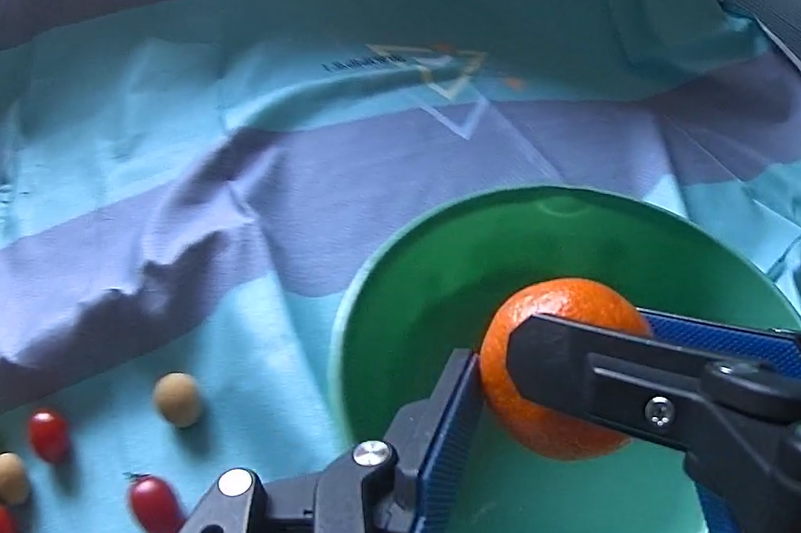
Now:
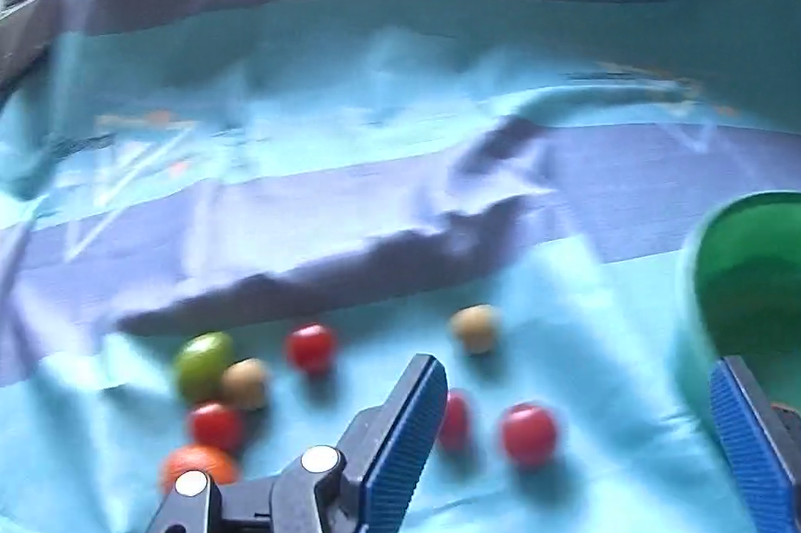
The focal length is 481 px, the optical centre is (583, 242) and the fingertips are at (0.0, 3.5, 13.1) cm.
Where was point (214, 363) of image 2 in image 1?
out of view
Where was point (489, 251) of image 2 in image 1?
[185, 305]
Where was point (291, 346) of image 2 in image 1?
[31, 434]
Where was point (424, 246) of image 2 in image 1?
[127, 306]
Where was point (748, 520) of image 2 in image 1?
out of view
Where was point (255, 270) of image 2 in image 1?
out of view
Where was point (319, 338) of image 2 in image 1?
[51, 423]
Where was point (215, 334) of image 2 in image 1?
out of view
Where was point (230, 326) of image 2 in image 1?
out of view
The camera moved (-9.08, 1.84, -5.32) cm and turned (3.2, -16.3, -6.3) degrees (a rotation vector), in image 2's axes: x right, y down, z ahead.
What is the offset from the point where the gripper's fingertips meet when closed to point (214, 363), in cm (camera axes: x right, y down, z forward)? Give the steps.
Same point in image 1: out of view, so can't triangulate
Depth ≈ 18.9 cm
Right of the camera ≈ -19.2 cm
Down from the camera ≈ 6.3 cm
From the fingertips = (right, down, depth) − fingertips = (-19.2, 6.3, 18.9) − (0.0, 3.5, 13.1) = (-19.2, 2.8, 5.8) cm
Between the fingers? no
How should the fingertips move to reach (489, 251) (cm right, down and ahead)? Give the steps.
Same point in image 1: (185, 305)
Lens distortion: too large to triangulate
Depth ≈ 28.5 cm
Right of the camera = (x − centre x) × depth / focal length = (489 − 583) × 28.5 / 481 = -5.6 cm
Down from the camera = (y − centre y) × depth / focal length = (251 − 242) × 28.5 / 481 = 0.5 cm
From the fingertips = (right, down, depth) − fingertips = (-5.6, 0.5, 28.5) − (0.0, 3.5, 13.1) = (-5.6, -3.0, 15.4) cm
Between the fingers? no
